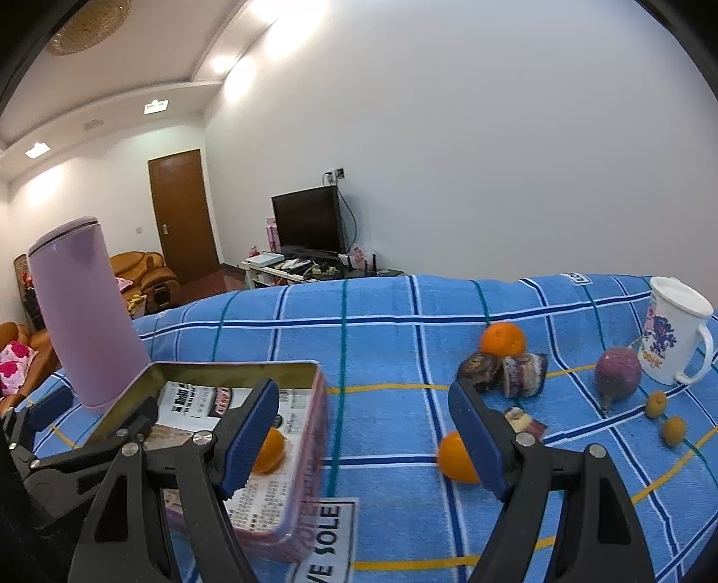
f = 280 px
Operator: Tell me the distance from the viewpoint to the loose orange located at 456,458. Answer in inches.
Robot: The camera is 5.7 in from the loose orange located at 456,458.
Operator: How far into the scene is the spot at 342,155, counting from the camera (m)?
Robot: The camera is 1.577 m from the spot at 342,155.
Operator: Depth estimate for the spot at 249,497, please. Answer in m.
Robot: 0.148 m or so.
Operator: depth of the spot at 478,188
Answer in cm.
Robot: The spot at 478,188 sits about 110.5 cm away.
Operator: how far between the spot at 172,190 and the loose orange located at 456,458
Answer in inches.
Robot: Close to 179.6 in.
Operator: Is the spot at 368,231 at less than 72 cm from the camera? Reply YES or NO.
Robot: NO
